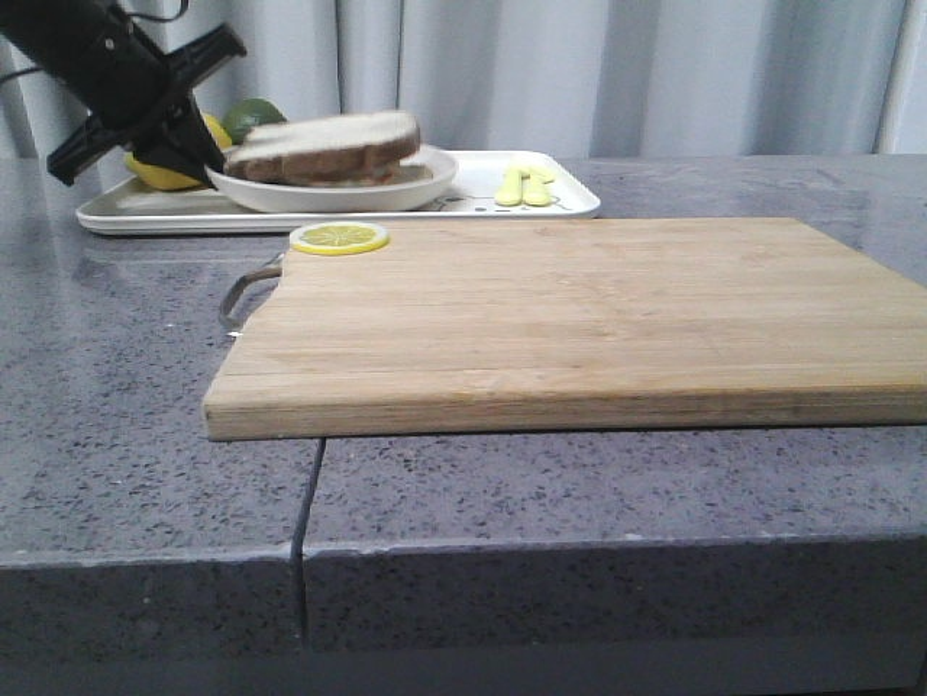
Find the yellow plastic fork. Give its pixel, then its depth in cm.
(507, 195), 56.3 cm
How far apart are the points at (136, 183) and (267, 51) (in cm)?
25.2
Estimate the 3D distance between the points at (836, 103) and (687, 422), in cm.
71.1
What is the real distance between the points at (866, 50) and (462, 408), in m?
0.758
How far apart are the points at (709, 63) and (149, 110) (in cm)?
60.7
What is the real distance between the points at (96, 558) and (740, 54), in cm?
80.4
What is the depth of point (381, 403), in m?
0.252
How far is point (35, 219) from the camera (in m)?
0.866
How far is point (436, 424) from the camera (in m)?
0.256
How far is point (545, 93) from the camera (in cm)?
80.3
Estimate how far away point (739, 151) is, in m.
0.816
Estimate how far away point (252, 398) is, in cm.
25.0
